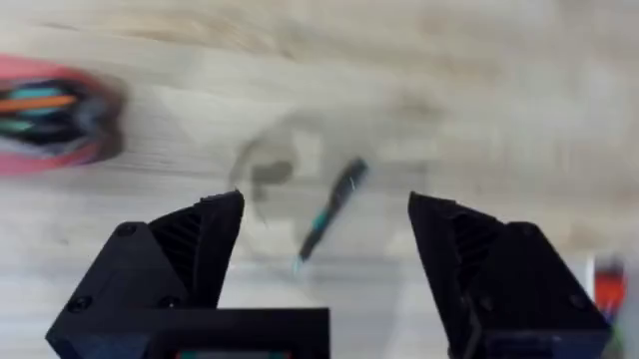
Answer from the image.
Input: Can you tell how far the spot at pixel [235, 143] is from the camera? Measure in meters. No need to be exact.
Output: Somewhere near 0.39 m.
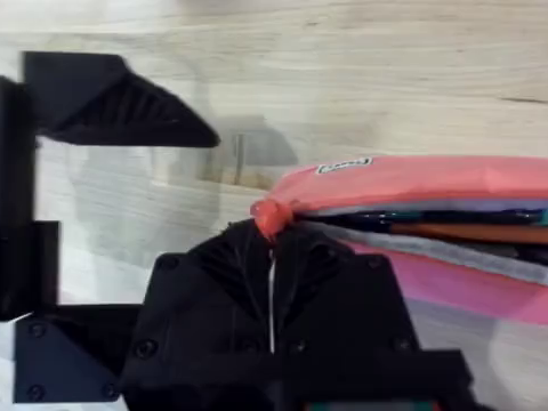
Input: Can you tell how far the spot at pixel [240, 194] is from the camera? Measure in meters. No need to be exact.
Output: Somewhere near 0.37 m.
